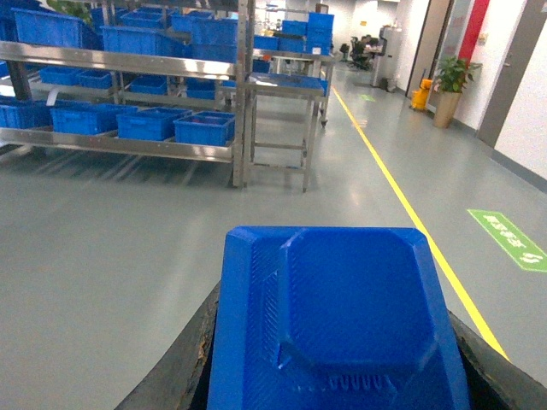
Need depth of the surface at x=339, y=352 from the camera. 6.3 centimeters
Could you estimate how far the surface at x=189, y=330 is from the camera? 7.2 centimeters
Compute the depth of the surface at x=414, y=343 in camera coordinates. 6.5 centimeters
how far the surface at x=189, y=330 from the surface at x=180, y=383 1.2 centimeters
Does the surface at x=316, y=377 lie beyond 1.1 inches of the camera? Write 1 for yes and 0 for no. 1
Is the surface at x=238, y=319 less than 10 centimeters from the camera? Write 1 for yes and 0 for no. 1
